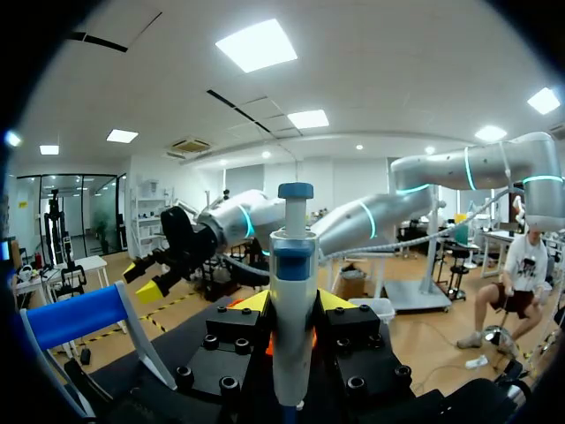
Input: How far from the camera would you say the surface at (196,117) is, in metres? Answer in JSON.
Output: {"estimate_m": 2.376}
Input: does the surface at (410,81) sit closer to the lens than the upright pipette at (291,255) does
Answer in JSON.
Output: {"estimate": false}
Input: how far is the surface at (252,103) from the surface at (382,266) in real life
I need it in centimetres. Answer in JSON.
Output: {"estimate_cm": 261.1}
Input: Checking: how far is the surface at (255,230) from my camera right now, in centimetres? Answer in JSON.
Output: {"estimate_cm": 39.1}
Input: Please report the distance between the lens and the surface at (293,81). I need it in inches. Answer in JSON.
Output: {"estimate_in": 69.2}
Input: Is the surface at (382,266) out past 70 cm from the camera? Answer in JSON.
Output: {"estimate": true}
